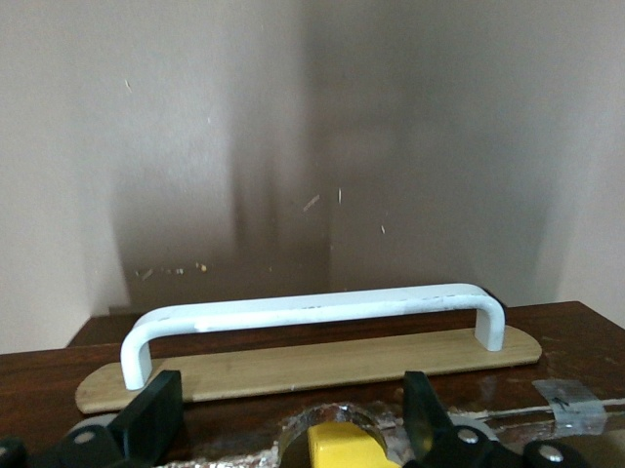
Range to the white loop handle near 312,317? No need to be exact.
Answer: ~0.16m.
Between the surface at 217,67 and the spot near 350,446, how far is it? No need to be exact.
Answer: ~0.24m.
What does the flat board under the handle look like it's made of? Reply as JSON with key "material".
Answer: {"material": "wood"}
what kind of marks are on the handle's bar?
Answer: small dark scuffs
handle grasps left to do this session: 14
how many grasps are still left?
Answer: 14 grasps
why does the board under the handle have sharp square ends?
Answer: It doesn't, the board's ends are rounded.
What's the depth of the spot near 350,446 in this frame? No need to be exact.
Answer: ~0.15m.
